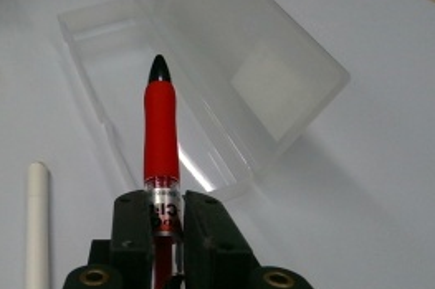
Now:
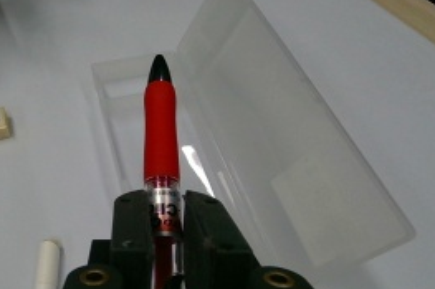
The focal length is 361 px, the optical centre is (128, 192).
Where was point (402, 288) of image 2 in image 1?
[364, 165]
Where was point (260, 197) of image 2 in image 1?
[226, 99]
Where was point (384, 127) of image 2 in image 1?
[335, 40]
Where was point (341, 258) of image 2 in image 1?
[299, 123]
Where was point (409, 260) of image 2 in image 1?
[367, 143]
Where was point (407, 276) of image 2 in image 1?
[367, 156]
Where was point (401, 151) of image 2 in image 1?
[352, 57]
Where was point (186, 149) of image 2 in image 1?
hidden
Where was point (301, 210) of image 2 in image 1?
[261, 95]
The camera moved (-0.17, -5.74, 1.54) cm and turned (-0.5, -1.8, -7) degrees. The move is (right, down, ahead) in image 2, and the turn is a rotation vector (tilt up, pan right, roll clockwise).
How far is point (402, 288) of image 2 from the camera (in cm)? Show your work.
Match in image 1: (364, 165)
Lens distortion: small
Without the rotation = (364, 165) rotated by (0.5, 1.8, 7) degrees = (382, 192)
Parallax in y = 192 − 288 = -96 px
Pixels from centre = 192 − 192 = 0 px
Depth = (focal length × move down − pixels from centre × move ahead) / parallax = (361 × (-5.74) − 0 × 1.54) / (-96) = (-2072.14 − 0) / (-96) = -2072.14 / (-96) = 21.6 cm
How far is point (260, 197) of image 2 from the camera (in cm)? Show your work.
Match in image 1: (226, 99)
Lens distortion: small
Without the rotation = (226, 99) rotated by (0.5, 1.8, 7) degrees = (249, 108)
Parallax in y = 108 − 197 = -89 px
Pixels from centre = 108 − 192 = -84 px
Depth = (focal length × move down − pixels from centre × move ahead) / parallax = (361 × (-5.74) − (-84) × 1.54) / (-89) = (-2072.14 − (-129.36)) / (-89) = -1942.78 / (-89) = 21.8 cm
